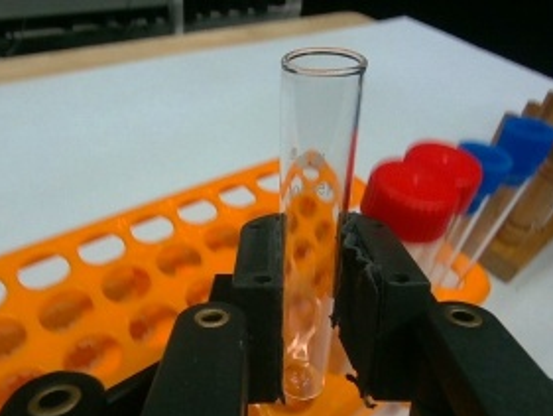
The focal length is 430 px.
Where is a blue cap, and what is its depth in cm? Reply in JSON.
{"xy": [528, 137], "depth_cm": 13.2}
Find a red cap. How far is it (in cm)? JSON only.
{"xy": [408, 202], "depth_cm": 8.2}
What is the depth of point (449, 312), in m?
0.070
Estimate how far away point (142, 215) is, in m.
0.187
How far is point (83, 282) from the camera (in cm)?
15.8
